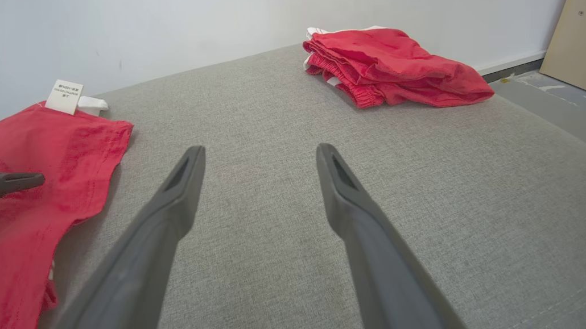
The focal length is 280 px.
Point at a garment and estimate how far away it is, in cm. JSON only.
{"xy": [372, 62], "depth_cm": 27.0}
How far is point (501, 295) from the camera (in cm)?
15.8
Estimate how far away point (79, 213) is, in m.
0.212
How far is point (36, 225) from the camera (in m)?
0.186
